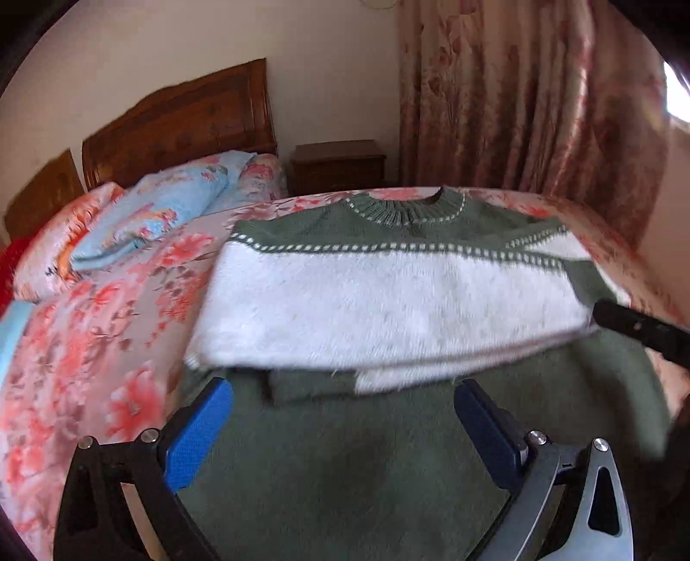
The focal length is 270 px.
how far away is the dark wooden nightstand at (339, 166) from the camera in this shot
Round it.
118 cm
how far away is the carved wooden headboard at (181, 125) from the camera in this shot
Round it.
106 cm
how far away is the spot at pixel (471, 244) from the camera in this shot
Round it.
22 cm
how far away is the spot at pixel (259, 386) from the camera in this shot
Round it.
15 cm
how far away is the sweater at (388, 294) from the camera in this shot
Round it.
18 cm
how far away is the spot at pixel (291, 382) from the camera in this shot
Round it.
15 cm
